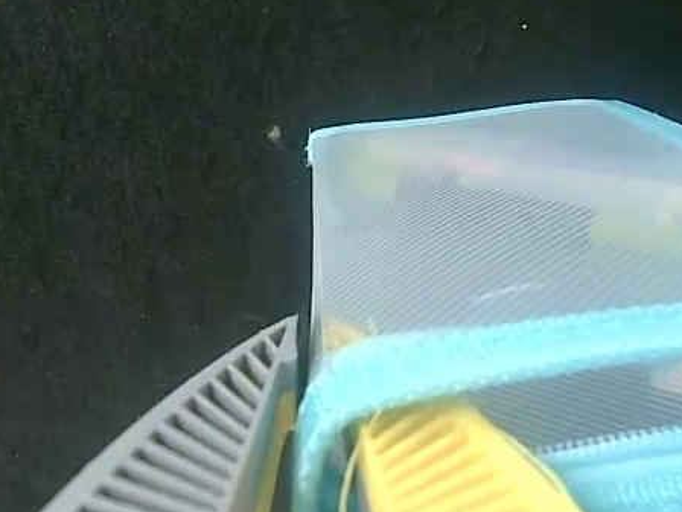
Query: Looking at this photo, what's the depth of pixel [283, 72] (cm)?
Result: 22.1
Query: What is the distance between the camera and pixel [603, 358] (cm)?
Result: 9.8
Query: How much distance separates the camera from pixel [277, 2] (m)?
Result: 0.216
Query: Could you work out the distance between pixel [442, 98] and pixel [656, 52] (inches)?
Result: 2.8
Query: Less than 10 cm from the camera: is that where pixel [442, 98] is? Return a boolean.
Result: False
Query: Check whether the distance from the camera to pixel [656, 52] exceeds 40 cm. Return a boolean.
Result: False
